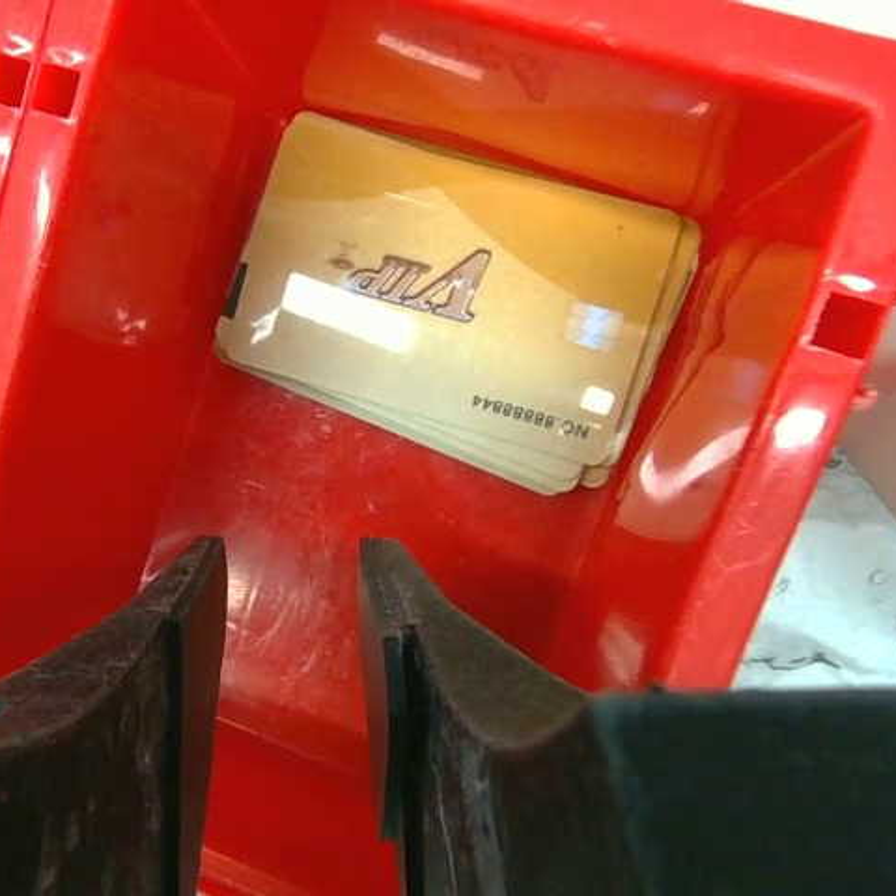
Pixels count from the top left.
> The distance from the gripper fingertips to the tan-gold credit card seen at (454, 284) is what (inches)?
About 2.7 in.
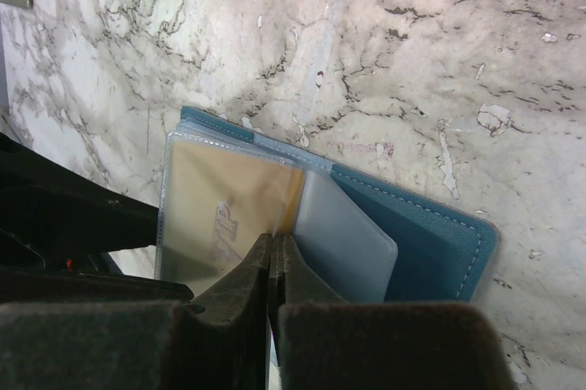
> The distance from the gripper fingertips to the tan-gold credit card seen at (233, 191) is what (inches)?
About 1.1 in.
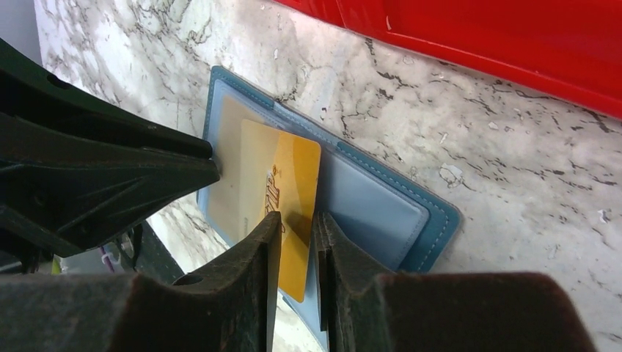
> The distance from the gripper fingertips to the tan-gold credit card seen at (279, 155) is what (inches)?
About 1.2 in.
